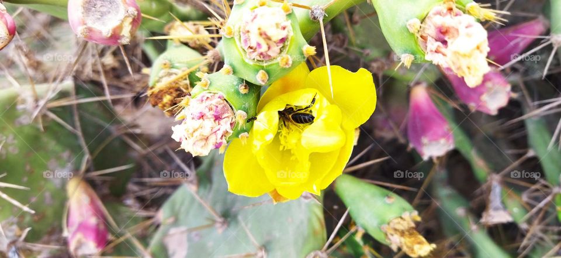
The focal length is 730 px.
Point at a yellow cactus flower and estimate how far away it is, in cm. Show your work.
Location: (301, 134)
Opposite edges: (236, 193), (369, 72)
Size in pixels = sqrt((369 - 236)^2 + (193 - 72)^2) = 180 px
Actual size ≈ 6.1 cm
Depth = focal length * actual size / size in pixels = 730 * 6.1 / 180 = 24.7 cm
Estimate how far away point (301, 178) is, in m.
0.25
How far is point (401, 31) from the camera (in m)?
0.22
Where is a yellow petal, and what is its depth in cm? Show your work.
Location: (347, 92)
Opposite edges: (314, 69), (373, 112)
Size in pixels = sqrt((373 - 314)^2 + (112 - 69)^2) = 73 px
Actual size ≈ 2.5 cm
Depth = focal length * actual size / size in pixels = 730 * 2.5 / 73 = 25.0 cm
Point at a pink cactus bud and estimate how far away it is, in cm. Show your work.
Location: (85, 220)
Opposite edges: (79, 178), (90, 254)
Size in pixels = sqrt((90 - 79)^2 + (254 - 178)^2) = 77 px
Actual size ≈ 3.6 cm
Depth = focal length * actual size / size in pixels = 730 * 3.6 / 77 = 34.1 cm
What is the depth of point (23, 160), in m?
0.34
